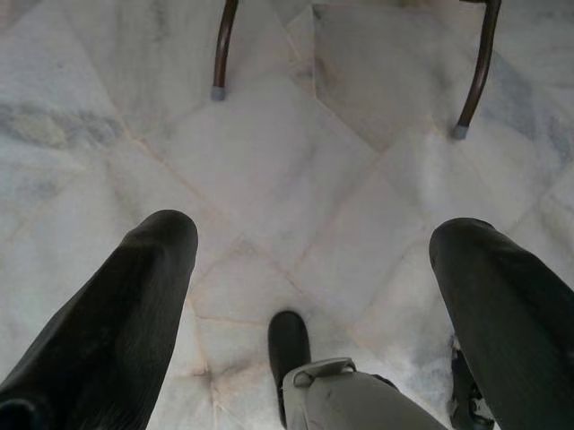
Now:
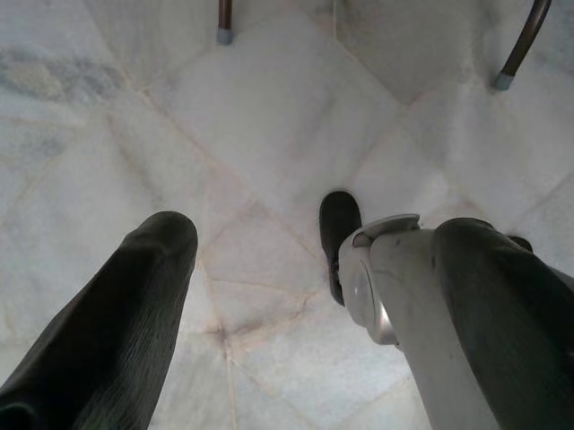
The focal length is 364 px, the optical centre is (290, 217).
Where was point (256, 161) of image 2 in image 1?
[245, 202]
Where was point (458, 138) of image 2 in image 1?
[427, 180]
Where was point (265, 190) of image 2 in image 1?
[253, 229]
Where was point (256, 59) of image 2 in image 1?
[246, 113]
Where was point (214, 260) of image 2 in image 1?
[203, 298]
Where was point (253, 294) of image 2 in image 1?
[241, 333]
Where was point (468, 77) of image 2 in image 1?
[430, 129]
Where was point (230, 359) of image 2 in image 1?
[217, 404]
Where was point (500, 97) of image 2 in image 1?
[459, 145]
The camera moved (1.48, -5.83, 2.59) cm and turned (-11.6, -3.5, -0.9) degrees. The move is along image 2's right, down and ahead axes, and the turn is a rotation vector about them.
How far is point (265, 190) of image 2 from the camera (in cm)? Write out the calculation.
In image 1: (253, 229)
Lens distortion: small
Corrected for the turn = (253, 229) rotated by (11.6, 3.5, 0.9) degrees = (275, 154)
Parallax in y = 154 - 190 = -36 px
Pixels from centre = 154 - 217 = -63 px
Depth = (focal length * move down - pixels from centre * move ahead) / parallax = (364 * (-5.83) - (-63) * 2.59) / (-36) = (-2122.12 - (-163.17)) / (-36) = -1958.95 / (-36) = 54.4 cm
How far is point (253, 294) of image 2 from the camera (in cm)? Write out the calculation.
In image 1: (241, 333)
Lens distortion: small
Corrected for the turn = (241, 333) rotated by (11.6, 3.5, 0.9) degrees = (264, 255)
Parallax in y = 255 - 294 = -39 px
Pixels from centre = 255 - 217 = 38 px
Depth = (focal length * move down - pixels from centre * move ahead) / parallax = (364 * (-5.83) - 38 * 2.59) / (-39) = (-2122.12 - 98.42) / (-39) = -2220.54 / (-39) = 56.9 cm
